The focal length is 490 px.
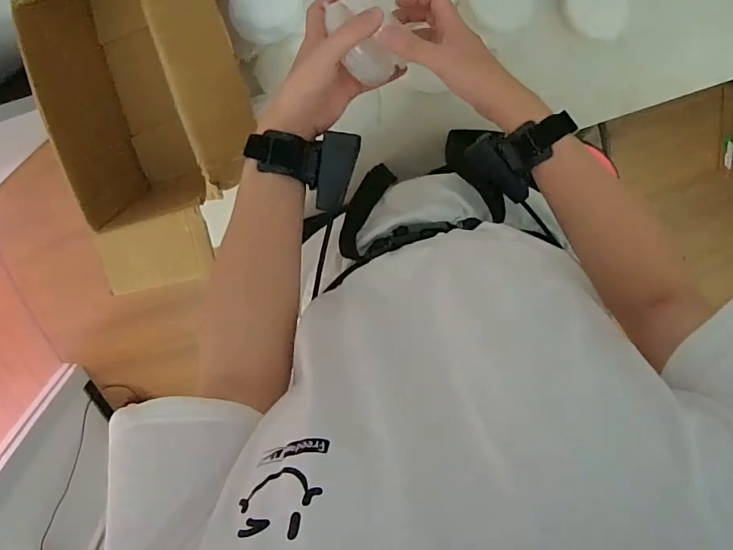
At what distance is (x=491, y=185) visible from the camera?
44.8 centimetres

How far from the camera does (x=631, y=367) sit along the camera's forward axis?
24.6 cm

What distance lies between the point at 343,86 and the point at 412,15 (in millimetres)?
101

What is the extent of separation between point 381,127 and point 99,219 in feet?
1.316

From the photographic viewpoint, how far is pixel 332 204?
43.0cm

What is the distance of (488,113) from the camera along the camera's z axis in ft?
1.317

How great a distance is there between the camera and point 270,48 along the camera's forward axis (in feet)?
1.810

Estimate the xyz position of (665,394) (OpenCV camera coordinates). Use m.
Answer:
(0.153, 0.069, 0.217)

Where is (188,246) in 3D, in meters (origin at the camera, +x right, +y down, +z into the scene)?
(-0.198, -0.026, 0.520)

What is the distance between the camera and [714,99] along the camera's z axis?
1.223m

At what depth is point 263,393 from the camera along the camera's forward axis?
370 mm

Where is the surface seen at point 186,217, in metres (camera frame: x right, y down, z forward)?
(-0.202, -0.059, 0.525)

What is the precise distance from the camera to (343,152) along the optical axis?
1.385 feet

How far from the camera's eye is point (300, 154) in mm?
414
